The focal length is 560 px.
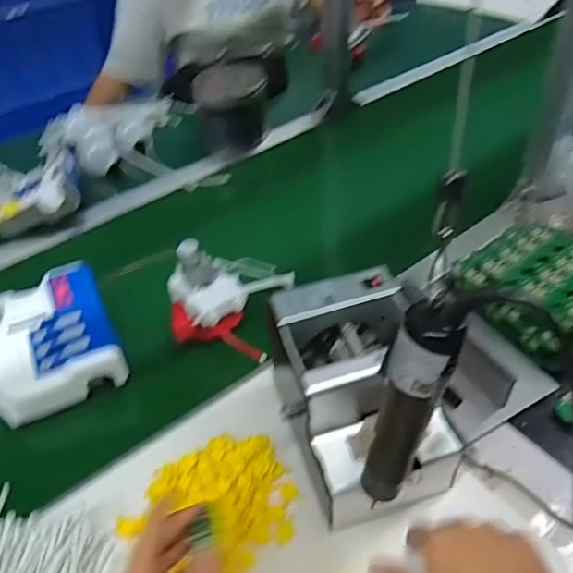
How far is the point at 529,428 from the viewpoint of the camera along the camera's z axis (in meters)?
0.603

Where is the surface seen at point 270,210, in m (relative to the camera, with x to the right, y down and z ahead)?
(-0.032, -0.153, 1.128)

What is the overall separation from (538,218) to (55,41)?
1.754m

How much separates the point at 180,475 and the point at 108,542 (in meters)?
0.086

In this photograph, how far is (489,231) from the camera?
85.2 centimetres

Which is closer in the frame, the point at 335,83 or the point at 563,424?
the point at 563,424

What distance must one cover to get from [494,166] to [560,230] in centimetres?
75.2

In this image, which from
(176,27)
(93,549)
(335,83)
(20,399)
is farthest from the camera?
(176,27)

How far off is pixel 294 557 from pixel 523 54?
1.168 metres

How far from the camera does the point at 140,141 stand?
1011 millimetres

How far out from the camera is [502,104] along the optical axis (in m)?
1.330

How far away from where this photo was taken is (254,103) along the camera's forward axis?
979 mm

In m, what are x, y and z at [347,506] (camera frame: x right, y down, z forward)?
(0.056, 0.203, 0.520)

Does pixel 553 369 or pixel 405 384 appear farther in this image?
pixel 553 369

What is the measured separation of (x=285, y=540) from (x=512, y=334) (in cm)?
34.4

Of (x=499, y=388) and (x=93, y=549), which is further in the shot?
(x=499, y=388)

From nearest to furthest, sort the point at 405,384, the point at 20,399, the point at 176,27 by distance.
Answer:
1. the point at 405,384
2. the point at 20,399
3. the point at 176,27

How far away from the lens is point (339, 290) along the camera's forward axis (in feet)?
1.790

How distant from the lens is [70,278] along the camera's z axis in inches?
27.79

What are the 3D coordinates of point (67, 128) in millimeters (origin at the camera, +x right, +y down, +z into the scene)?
(-401, -288, 1031)

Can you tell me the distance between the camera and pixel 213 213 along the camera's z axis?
107.4cm

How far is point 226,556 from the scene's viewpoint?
49.6 centimetres

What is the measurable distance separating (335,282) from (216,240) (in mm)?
576
